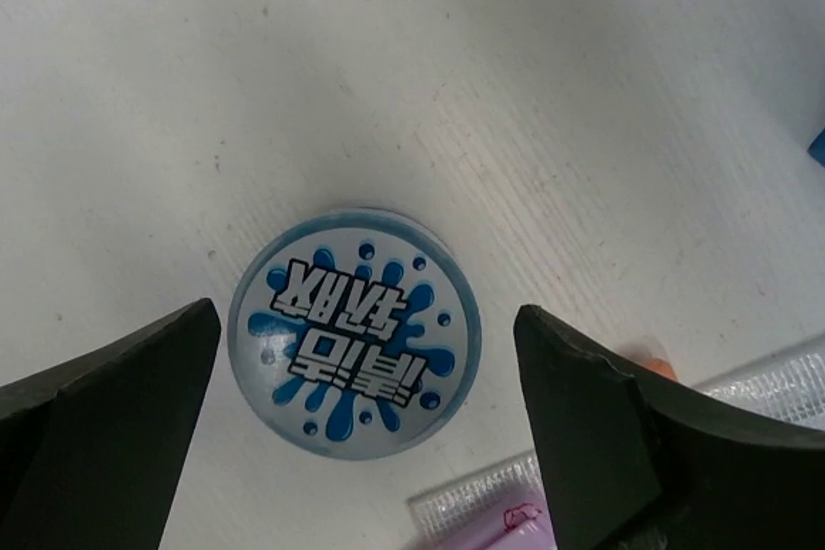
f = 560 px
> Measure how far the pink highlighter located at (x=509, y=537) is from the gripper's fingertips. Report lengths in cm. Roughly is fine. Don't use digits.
Eleven centimetres.
